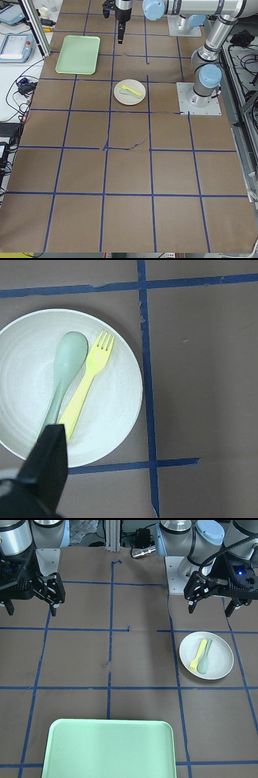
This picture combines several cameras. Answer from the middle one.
Is the yellow fork seen at (88, 384) still farther away than 73 centimeters along the line the tool tip is pointing?
Answer:
no
What lateral offset do the fingertips have to make up to be aligned with the yellow fork seen at (88, 384), in cm? Roughly is fine. Number only. Use signs: + is right.
Answer:
-10
